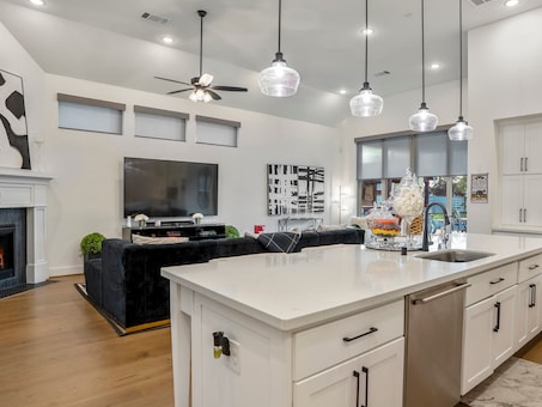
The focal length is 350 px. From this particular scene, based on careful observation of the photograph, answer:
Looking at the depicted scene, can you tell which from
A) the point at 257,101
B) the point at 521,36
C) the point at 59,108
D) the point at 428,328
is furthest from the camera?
the point at 257,101

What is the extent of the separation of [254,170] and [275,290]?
20.7 ft

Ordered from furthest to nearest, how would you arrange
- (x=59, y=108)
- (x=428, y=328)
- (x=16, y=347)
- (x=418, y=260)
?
(x=59, y=108) → (x=16, y=347) → (x=418, y=260) → (x=428, y=328)

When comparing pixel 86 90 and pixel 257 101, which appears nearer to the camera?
pixel 86 90

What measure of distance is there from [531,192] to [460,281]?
367 centimetres

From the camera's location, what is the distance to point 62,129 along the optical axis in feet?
18.9

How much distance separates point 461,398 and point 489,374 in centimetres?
28

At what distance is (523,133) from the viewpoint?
14.7 ft

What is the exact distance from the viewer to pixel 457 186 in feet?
22.6

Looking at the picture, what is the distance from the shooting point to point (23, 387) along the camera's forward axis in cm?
247

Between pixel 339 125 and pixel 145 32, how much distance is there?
5175mm

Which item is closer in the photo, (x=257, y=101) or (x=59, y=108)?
(x=59, y=108)

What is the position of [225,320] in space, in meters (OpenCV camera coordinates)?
(-0.17, 0.45, 1.41)

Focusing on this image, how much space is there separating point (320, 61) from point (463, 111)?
303 cm

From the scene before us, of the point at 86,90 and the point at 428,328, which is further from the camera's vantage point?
the point at 86,90

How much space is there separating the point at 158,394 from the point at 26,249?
404 cm

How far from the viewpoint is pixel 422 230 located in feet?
7.98

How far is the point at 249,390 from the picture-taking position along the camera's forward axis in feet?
4.23

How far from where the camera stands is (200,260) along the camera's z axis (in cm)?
351

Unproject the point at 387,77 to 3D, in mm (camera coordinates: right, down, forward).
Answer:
(2297, -2486, 6663)

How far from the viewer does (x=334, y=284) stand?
1.49m

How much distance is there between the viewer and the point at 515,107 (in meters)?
4.36

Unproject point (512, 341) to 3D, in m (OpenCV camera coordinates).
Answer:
(1.69, 0.96, 2.33)
